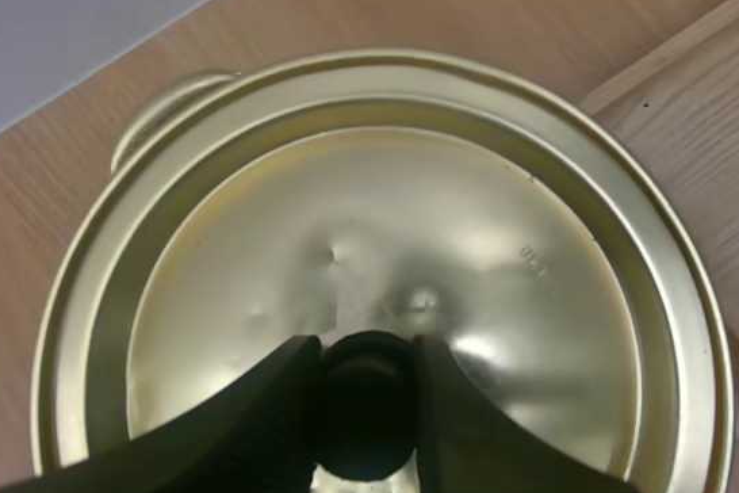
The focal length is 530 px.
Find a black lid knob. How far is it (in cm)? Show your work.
Pixel: (367, 398)
Opposite edges: (359, 333), (359, 481)
Span in pixels = 481 − 333 = 148 px
Physical span ≈ 3.0 cm
Distance = focal length × physical span / span in pixels = 530 × 3.0 / 148 = 10.7 cm
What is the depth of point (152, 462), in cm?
6.4
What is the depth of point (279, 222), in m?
0.143
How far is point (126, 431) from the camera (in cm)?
13.5
